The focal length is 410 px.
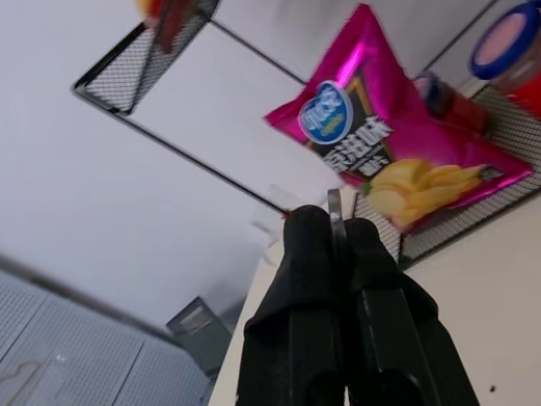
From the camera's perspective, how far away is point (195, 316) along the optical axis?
1.144 metres

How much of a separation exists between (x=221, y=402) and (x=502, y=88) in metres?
0.614

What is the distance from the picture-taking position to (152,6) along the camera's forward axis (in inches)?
12.21

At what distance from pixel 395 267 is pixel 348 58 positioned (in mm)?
280

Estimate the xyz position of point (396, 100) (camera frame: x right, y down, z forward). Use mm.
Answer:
(98, -80, 314)

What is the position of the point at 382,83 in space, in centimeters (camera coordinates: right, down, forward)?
(8.7, -9.2, 31.2)

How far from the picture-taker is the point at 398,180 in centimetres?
34.0

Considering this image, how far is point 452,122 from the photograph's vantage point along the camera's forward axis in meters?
0.374

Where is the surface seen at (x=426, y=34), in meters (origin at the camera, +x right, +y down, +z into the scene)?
(0.184, -0.199, 0.473)

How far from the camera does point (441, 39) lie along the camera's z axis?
18.54 inches

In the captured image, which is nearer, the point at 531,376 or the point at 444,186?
the point at 531,376

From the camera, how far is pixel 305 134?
36.6 cm

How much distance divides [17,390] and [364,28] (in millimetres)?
1597

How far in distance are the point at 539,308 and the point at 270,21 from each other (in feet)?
1.456

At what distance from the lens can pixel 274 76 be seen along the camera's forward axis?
587 millimetres

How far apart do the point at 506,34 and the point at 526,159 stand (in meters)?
0.102

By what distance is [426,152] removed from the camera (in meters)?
0.317

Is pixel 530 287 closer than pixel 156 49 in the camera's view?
Yes

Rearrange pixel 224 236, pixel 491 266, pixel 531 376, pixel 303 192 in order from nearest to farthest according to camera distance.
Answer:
pixel 531 376
pixel 491 266
pixel 303 192
pixel 224 236

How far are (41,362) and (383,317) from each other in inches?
65.93

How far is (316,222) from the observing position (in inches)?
3.56

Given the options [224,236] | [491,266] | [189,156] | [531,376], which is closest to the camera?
[531,376]
